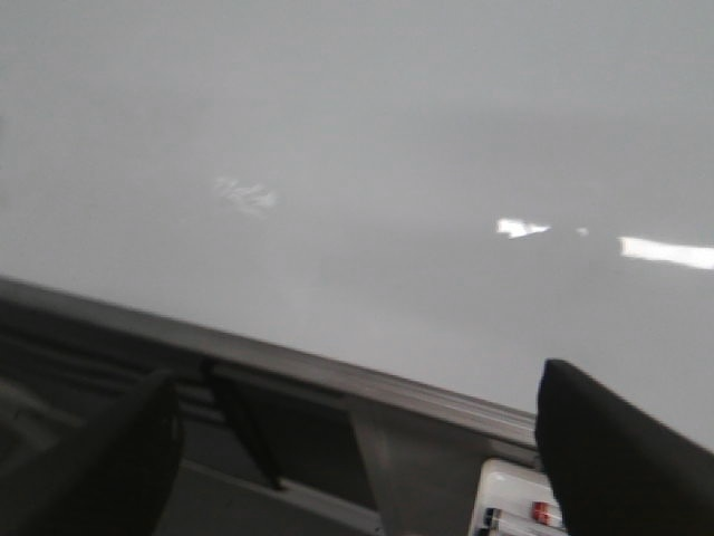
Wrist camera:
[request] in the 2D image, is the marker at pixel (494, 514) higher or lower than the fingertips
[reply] lower
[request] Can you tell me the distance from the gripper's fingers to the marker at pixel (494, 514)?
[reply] 13.9 inches
